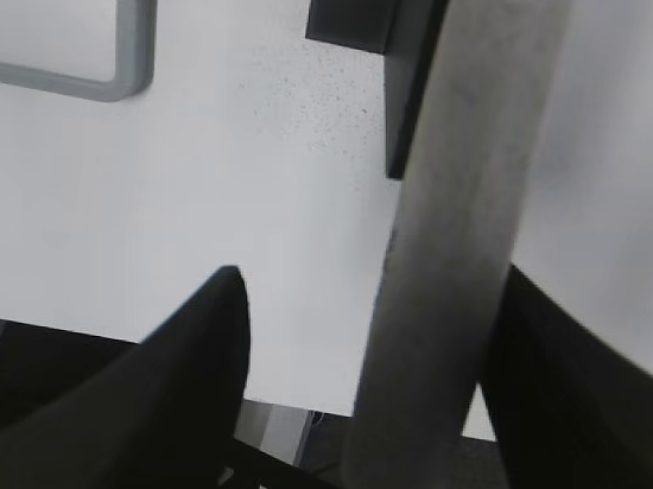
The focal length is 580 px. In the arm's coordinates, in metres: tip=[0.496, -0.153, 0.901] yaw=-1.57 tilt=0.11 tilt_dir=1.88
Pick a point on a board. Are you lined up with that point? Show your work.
Board: pixel (130, 46)
Going straight down, the gripper lands at: (363, 313)
Error right in the image ≈ -0.096 m
Error up in the image ≈ 0.027 m
Image right, in the arm's axes = (cos(yaw), sin(yaw)) = (cos(-1.57), sin(-1.57)) = (0.001, -1.000)
Image up, in the arm's axes = (-sin(yaw), cos(yaw)) = (1.000, 0.001)
Move = error right · image right + error up · image up = -0.096 · (0.001, -1.000) + 0.027 · (1.000, 0.001) = (0.027, 0.096) m
Goal = tip + move = (0.496, -0.153) + (0.027, 0.096) = (0.523, -0.057) m
Length of the move = √(0.027² + 0.096²) = 0.100 m
Lined up (within 0.02 m)? 0.100 ≥ 0.02, so no
